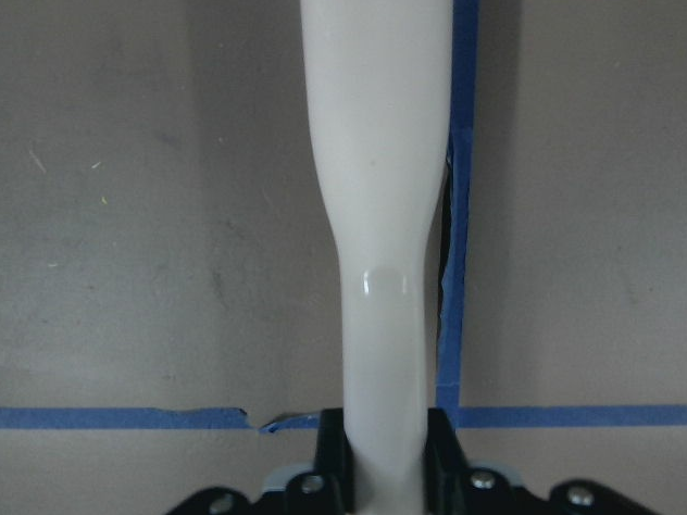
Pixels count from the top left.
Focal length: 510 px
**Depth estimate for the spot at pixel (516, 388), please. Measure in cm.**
~20.9 cm.

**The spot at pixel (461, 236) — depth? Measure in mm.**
~193 mm.

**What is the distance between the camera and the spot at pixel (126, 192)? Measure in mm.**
~189 mm.

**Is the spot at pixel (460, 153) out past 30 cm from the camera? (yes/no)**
No.

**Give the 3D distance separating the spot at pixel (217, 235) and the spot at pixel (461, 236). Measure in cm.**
~9.3 cm.

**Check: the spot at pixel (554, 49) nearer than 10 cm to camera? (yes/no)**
No.

